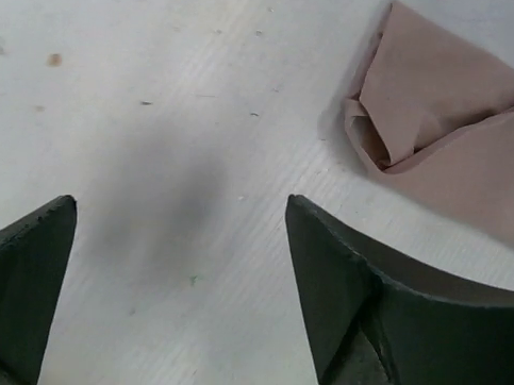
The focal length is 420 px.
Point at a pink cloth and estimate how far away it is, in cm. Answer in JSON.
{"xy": [443, 117], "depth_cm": 20.7}
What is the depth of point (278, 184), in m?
0.199
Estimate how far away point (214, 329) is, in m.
0.197
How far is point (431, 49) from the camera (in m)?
0.206
